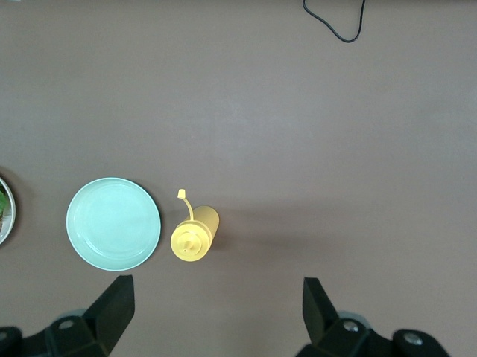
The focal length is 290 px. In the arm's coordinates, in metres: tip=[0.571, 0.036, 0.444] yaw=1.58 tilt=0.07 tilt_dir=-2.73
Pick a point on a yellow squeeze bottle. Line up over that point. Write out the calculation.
Yellow squeeze bottle: at (192, 237)
Spot straight below the gripper: (239, 197)
Gap right in the image: about -0.068 m
Gap up in the image: about -0.043 m
Image right, in the arm's axes = (cos(yaw), sin(yaw)) = (cos(1.58), sin(1.58)) = (-0.009, 1.000)
Image up, in the arm's axes = (-sin(yaw), cos(yaw)) = (-1.000, -0.009)
Move = gap right * image right + gap up * image up = -0.068 * (-0.009, 1.000) + (-0.043) * (-1.000, -0.009) = (0.044, -0.068) m
New position = tip + move = (0.571, 0.036) + (0.044, -0.068) = (0.615, -0.032) m
Distance to move = sqrt(0.044^2 + (-0.068)^2) = 0.081 m
Lined up before moving (within 0.02 m)? 0.081 >= 0.02, so no
